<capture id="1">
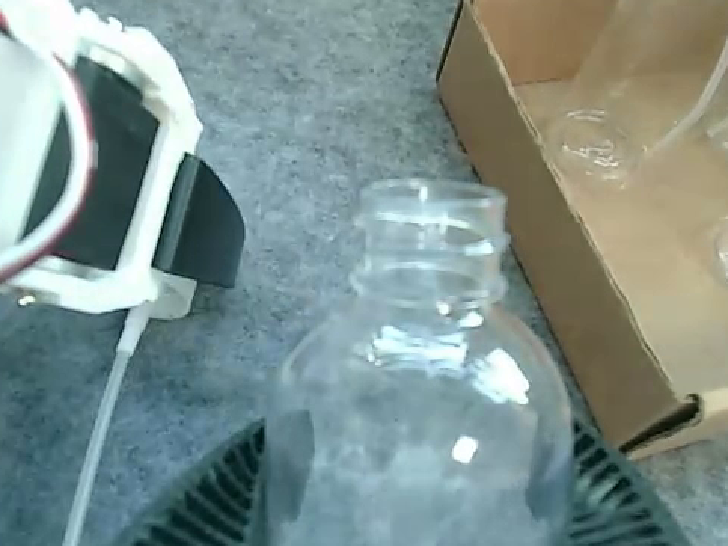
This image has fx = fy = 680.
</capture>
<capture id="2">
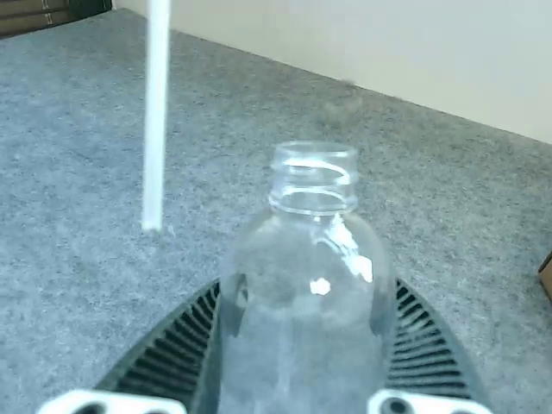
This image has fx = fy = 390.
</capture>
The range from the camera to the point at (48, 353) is twenty centimetres.
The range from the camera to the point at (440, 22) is thirty-eight centimetres.
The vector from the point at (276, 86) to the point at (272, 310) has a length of forty centimetres.
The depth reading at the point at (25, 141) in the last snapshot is thirty-five centimetres.
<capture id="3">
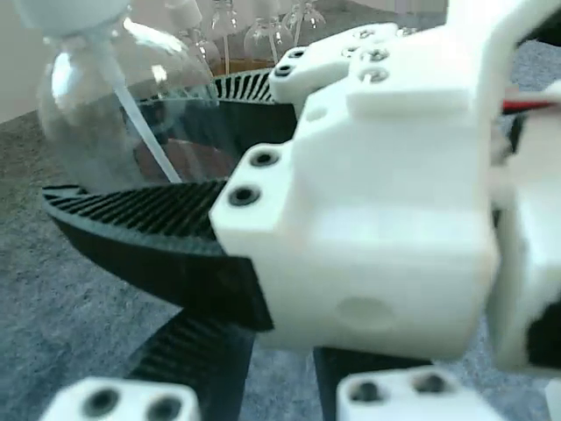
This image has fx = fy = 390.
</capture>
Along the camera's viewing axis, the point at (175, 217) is nine centimetres out.
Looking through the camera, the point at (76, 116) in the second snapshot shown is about thirty-nine centimetres away.
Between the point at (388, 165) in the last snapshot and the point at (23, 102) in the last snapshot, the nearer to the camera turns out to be the point at (388, 165) in the last snapshot.
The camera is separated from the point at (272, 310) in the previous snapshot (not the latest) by ten centimetres.
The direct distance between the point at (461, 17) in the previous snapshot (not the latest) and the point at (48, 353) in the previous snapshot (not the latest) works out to forty-two centimetres.
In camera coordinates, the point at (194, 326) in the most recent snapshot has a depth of ten centimetres.
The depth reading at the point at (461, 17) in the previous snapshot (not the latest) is thirty-seven centimetres.
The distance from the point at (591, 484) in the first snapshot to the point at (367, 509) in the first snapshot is four centimetres.
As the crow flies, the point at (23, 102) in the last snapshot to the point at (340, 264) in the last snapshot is forty-five centimetres.
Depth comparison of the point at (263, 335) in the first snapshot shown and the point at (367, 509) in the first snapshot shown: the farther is the point at (263, 335) in the first snapshot shown.
